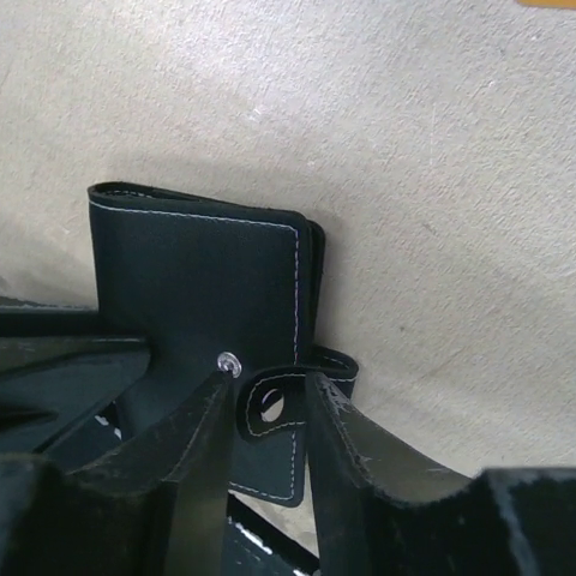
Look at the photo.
(1) My fingers vs the black card holder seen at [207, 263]: how far apart, left to right? In centimetres, please. Just the number. Positive means right.
Solution: -1.8
(2) How far in front of the tool tip does the black card holder sit along the approach axis, ignoring sideways offset? In centimetres, please. Just the number.
Solution: 3.0
